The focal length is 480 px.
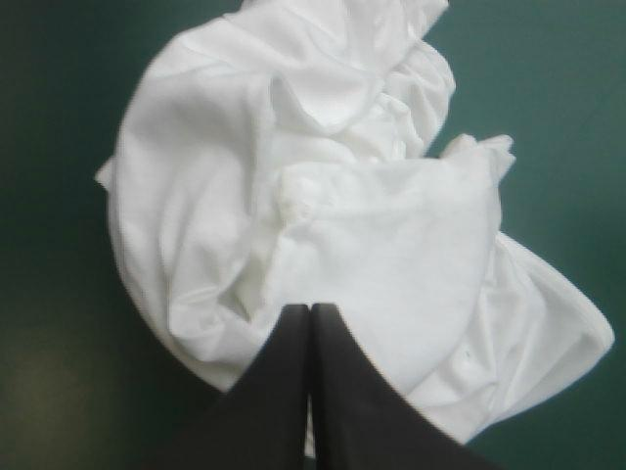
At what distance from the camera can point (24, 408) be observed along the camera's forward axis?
0.236 m

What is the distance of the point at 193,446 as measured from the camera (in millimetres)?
63

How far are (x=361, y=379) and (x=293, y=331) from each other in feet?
0.070

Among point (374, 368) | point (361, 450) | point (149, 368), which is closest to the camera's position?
point (361, 450)

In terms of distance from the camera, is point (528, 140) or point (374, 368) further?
point (528, 140)

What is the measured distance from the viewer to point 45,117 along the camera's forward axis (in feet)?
0.831

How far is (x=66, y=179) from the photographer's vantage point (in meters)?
0.251

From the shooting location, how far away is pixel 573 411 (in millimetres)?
268

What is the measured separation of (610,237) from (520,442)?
127mm

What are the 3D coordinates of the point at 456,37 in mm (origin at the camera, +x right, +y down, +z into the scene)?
(87, -103, 290)

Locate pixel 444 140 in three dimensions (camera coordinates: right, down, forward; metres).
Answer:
(0.078, -0.041, 0.279)

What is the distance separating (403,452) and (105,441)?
22.4 cm

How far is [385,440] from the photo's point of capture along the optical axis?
0.065 m

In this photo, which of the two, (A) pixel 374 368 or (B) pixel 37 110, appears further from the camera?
(B) pixel 37 110

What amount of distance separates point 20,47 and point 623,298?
35.9cm

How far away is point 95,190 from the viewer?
252mm

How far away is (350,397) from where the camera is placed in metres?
0.077
